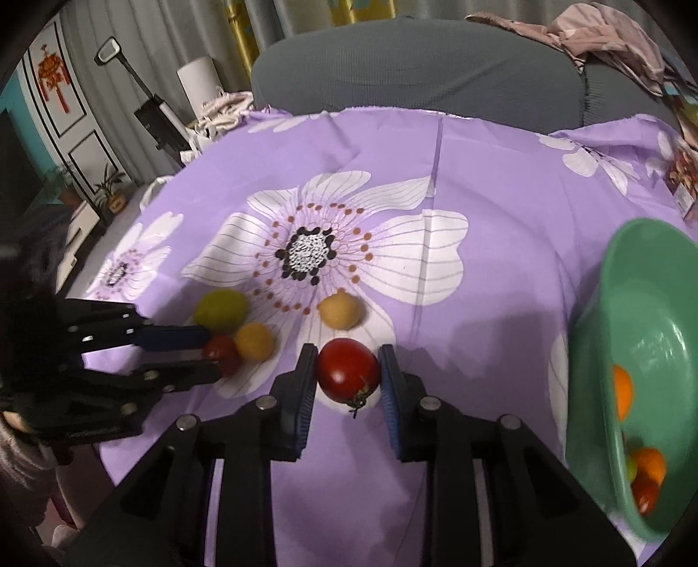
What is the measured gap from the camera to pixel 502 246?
0.163 metres

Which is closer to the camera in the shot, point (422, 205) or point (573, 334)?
point (573, 334)

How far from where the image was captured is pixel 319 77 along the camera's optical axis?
18.05 inches

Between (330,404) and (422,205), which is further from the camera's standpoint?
(422,205)

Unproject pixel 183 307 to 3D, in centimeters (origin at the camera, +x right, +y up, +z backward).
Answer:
(-13.9, -1.9, -19.0)

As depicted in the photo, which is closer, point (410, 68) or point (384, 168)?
point (384, 168)

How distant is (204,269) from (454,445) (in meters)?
0.223

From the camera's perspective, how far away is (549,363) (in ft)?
0.366

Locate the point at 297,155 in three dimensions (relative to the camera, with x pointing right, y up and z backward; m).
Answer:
(-0.075, 0.183, -0.340)

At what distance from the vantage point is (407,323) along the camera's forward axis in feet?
0.560

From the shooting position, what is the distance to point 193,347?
0.166 metres

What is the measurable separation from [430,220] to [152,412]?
0.862 ft

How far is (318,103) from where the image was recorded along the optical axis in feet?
1.629

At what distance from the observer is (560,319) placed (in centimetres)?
12.2

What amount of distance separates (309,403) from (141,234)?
0.419 metres

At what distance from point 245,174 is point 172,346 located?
0.921 feet

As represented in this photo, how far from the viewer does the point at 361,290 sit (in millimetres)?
193

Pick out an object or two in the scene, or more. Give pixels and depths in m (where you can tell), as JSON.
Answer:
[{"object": "green bowl", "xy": [641, 331]}, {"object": "red tomato", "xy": [347, 371], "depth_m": 0.103}, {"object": "floor cleaner", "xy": [152, 109], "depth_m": 0.795}]
